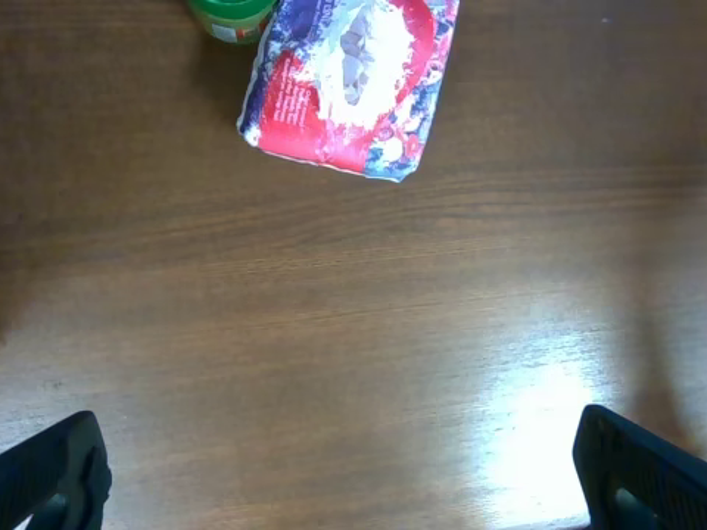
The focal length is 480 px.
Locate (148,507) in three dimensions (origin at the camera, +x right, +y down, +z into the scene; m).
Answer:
(-0.173, 0.204, 0.397)

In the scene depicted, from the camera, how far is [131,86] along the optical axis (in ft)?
1.14

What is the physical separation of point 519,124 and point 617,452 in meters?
0.36

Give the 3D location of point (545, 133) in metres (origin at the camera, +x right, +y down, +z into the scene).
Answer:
(0.160, -0.110, 0.400)

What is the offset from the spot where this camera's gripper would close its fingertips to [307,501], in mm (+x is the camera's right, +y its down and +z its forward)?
(-38, 174, 323)

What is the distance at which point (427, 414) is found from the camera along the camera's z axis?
424 mm

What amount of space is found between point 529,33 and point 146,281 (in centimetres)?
36.3

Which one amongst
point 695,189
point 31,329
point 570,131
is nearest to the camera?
point 31,329

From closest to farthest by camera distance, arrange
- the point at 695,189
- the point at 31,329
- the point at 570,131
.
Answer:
the point at 31,329 < the point at 570,131 < the point at 695,189

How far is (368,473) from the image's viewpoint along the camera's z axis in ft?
1.39

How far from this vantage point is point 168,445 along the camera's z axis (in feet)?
1.28

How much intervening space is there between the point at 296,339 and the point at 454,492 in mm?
209

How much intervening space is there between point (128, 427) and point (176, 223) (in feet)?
0.57

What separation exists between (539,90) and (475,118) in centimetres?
6.0

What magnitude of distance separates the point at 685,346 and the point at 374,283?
30.8 cm

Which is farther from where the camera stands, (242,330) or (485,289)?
(485,289)

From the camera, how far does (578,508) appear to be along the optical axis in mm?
464

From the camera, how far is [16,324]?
359 millimetres

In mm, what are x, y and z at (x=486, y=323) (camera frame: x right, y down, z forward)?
(116, 51, 419)

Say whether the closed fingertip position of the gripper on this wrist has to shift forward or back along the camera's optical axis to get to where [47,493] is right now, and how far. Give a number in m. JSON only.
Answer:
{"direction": "back", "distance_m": 0.019}

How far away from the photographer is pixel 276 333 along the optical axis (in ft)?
1.28

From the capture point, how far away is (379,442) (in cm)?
42.1

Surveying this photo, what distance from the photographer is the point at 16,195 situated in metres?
0.35

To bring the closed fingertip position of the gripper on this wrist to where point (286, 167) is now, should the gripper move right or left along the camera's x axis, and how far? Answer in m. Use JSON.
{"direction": "left", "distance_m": 0.050}

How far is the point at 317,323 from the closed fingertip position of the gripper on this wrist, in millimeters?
302

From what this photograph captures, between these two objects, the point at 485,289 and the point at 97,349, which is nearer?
the point at 97,349

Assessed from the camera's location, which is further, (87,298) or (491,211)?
(491,211)
